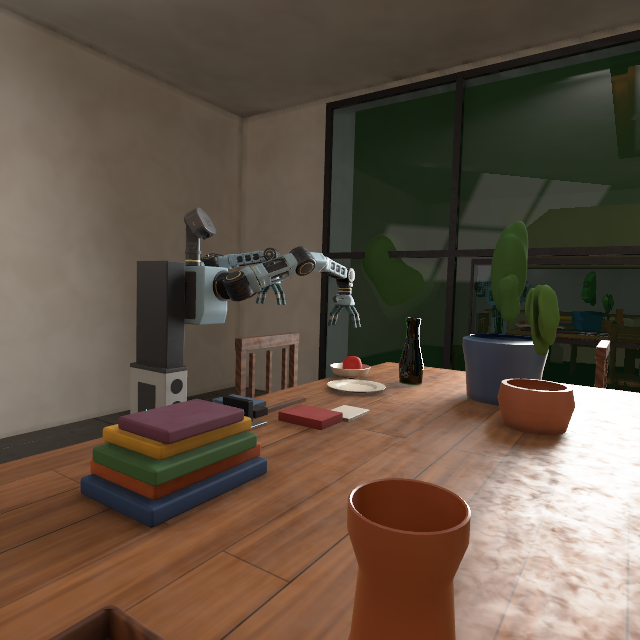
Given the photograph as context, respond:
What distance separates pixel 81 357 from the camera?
4048 millimetres

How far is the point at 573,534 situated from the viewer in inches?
31.39

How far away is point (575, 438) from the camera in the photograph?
52.54 inches

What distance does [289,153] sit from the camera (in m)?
5.129

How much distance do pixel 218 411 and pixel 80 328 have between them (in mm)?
3593

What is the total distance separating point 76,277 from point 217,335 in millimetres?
1749

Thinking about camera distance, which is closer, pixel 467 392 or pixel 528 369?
pixel 528 369

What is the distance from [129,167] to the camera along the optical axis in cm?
431.6

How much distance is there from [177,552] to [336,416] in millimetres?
748

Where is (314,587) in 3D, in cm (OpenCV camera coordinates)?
(-0.8, 36.6, 63.6)

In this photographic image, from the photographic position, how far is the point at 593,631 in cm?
56.8

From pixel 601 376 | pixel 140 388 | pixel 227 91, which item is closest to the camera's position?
pixel 140 388

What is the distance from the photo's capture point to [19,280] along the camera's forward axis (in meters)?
3.601

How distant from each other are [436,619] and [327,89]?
498.5 cm

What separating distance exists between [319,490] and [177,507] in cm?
28.0

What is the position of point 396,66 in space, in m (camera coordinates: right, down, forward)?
(0.678, -2.246, 4.114)

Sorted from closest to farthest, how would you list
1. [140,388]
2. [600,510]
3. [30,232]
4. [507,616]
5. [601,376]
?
1. [507,616]
2. [600,510]
3. [140,388]
4. [601,376]
5. [30,232]

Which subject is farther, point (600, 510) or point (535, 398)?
point (535, 398)

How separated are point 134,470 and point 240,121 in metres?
5.366

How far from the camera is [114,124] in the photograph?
416.8cm

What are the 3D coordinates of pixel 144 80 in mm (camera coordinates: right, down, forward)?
(-1659, -2263, 4389)

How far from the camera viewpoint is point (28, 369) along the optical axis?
12.124ft

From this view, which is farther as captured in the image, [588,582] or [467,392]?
[467,392]
